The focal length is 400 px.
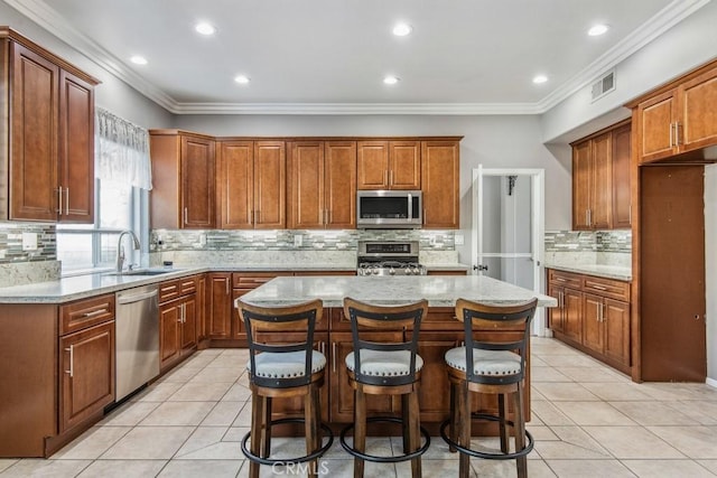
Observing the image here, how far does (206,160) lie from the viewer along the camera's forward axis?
4.79 metres

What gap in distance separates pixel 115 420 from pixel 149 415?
213mm

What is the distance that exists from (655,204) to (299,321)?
133 inches

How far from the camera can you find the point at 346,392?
2.42 m

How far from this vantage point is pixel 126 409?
2.98 metres

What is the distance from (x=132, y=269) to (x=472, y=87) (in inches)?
162

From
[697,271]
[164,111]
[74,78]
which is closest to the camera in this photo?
[74,78]

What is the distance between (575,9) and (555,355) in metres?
3.33

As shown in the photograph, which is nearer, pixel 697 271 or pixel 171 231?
pixel 697 271

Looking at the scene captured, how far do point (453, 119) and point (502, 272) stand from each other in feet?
7.04

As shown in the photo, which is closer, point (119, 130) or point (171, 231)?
point (119, 130)

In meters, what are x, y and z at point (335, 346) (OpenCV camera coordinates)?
(-0.14, 0.66, 2.42)

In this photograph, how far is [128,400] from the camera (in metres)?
3.14

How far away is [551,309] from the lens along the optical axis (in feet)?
16.5

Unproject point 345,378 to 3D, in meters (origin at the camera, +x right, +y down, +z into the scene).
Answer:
(-0.08, 0.86, 2.44)

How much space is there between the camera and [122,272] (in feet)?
12.1

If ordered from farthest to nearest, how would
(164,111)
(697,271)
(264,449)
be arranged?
(164,111)
(697,271)
(264,449)

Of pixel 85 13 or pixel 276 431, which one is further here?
pixel 85 13

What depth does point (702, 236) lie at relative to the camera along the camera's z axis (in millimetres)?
3471

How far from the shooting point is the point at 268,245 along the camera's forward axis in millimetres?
5164

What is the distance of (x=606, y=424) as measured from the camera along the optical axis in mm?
2703

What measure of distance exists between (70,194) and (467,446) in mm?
3048

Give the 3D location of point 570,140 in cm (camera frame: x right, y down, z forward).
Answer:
(266, -124, 497)
